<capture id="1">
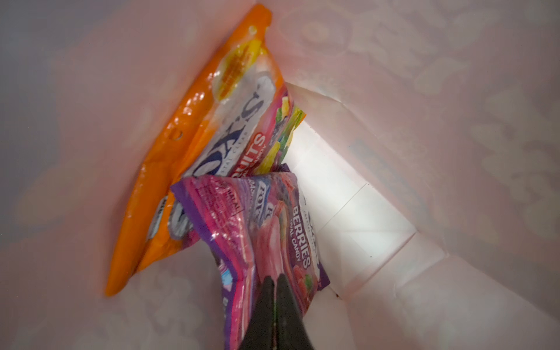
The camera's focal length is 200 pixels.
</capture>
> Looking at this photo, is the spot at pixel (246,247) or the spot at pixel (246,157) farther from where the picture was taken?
The spot at pixel (246,157)
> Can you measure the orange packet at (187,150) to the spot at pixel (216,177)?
2.2 cm
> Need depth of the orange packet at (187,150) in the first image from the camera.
9.9 cm
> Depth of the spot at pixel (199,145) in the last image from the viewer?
10.0 cm
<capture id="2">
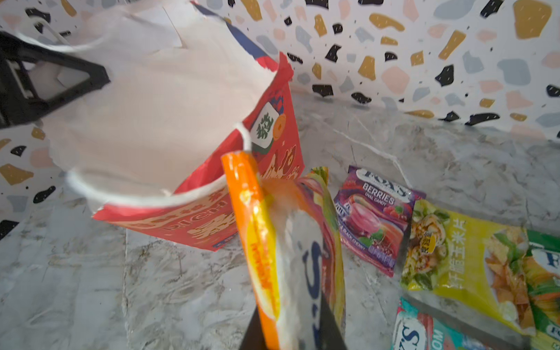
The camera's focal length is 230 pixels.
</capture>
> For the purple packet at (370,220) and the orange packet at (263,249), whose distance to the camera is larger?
The purple packet
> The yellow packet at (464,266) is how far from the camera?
29.2 cm
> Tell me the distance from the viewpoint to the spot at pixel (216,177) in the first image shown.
11.5 cm
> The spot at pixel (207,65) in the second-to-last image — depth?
8.9 cm
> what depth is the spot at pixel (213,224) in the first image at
10.3 cm
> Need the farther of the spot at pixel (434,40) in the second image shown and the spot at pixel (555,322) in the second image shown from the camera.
The spot at pixel (434,40) in the second image shown
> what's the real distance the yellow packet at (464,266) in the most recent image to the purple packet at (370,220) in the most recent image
12.7 cm
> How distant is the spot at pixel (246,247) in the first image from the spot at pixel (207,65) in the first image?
8.8 cm
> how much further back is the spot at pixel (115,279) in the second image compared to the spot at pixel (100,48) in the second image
17.3 cm
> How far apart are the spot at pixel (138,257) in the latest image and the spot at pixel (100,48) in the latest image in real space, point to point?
32.9 cm
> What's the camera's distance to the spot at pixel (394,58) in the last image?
45.5 cm
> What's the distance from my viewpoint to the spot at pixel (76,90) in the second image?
23.0 cm
